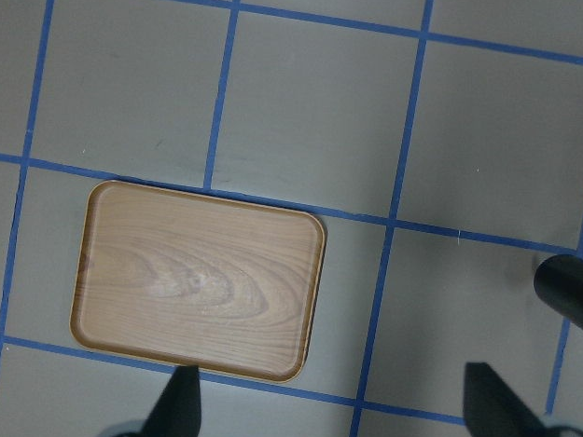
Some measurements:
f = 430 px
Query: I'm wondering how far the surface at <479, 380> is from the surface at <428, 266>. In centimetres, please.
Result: 43.4
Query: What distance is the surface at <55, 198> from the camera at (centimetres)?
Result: 57.1
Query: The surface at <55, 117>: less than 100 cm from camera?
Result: yes
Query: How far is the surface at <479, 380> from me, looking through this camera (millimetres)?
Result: 134
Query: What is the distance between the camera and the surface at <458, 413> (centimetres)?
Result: 55.7
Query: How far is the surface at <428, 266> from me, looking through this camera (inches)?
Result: 21.7
